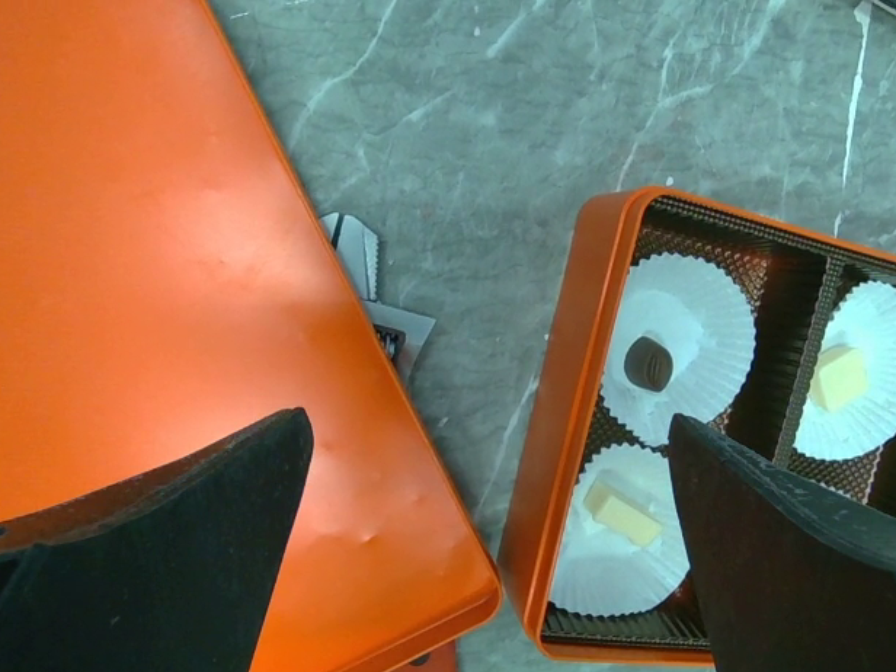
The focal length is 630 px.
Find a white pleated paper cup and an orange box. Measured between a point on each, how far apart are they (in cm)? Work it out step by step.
White pleated paper cup: pixel (687, 309), depth: about 30.1 cm
Orange box: pixel (793, 268), depth: about 29.6 cm
Gap across the image: about 5.3 cm
Depth gap = 30.1 - 29.6 = 0.5 cm
Straight-line distance = sqrt(gap across the image^2 + depth gap^2) = sqrt(5.3^2 + 0.5^2) = 5.3 cm
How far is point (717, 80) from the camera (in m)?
0.300
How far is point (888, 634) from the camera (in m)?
0.062
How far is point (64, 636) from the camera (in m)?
0.069
